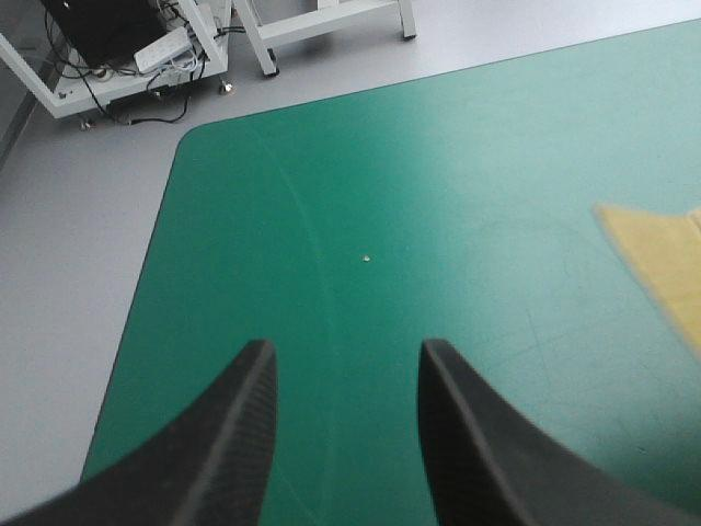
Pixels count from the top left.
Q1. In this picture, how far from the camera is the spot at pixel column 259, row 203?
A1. about 57.9 centimetres

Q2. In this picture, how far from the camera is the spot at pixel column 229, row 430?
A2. about 8.1 centimetres

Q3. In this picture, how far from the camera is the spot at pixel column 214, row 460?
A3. about 7.2 centimetres

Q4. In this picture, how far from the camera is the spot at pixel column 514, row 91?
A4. about 58.3 centimetres

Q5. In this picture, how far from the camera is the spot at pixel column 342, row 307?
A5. about 46.6 centimetres

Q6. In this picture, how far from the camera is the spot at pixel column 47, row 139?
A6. about 269.0 centimetres

